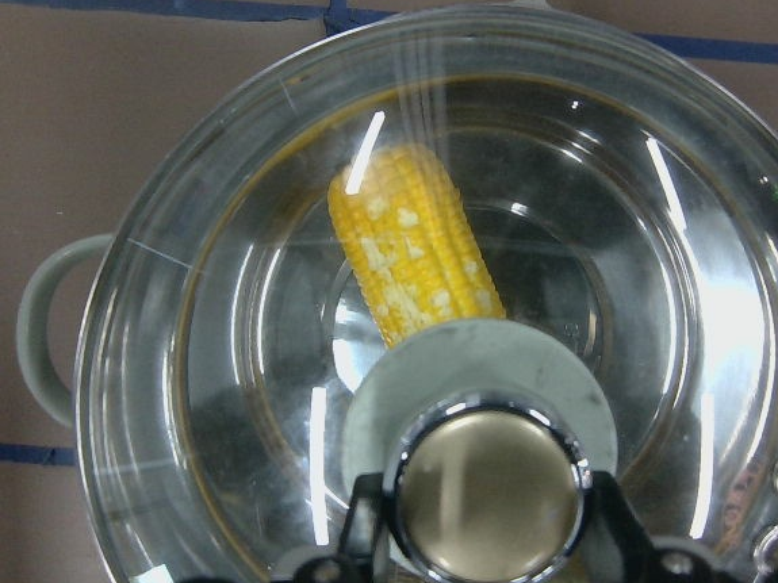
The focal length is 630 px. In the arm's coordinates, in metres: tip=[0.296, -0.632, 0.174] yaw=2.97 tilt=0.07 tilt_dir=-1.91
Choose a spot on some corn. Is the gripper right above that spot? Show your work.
Corn: at (413, 245)
Where the gripper would land: (482, 506)
Gap right in the picture ≈ -0.018 m
Gap up in the picture ≈ 0.068 m
Picture right, in the arm's axes = (cos(yaw), sin(yaw)) = (cos(2.97), sin(2.97)) = (-0.985, 0.171)
Picture up, in the arm's axes = (-sin(yaw), cos(yaw)) = (-0.171, -0.985)
Move = gap right × picture right + gap up × picture up = -0.018 × (-0.985, 0.171) + 0.068 × (-0.171, -0.985) = (0.006, -0.070) m
New position = tip + move = (0.296, -0.632) + (0.006, -0.070) = (0.302, -0.702) m
Length of the move = √(0.006² + (-0.070)²) = 0.070 m
Lined up (within 0.02 m)? 0.070 ≥ 0.02, so no
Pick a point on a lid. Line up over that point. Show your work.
Lid: at (677, 307)
Where the gripper would land: (482, 506)
Gap right in the picture ≈ 0.085 m
Gap up in the picture ≈ 0.041 m
Picture right, in the arm's axes = (cos(yaw), sin(yaw)) = (cos(2.97), sin(2.97)) = (-0.985, 0.171)
Picture up, in the arm's axes = (-sin(yaw), cos(yaw)) = (-0.171, -0.985)
Move = gap right × picture right + gap up × picture up = 0.085 × (-0.985, 0.171) + 0.041 × (-0.171, -0.985) = (-0.091, -0.026) m
New position = tip + move = (0.296, -0.632) + (-0.091, -0.026) = (0.205, -0.658) m
Length of the move = √((-0.091)² + (-0.026)²) = 0.095 m
Already lined up (within 0.02 m)? 0.095 ≥ 0.02, so no
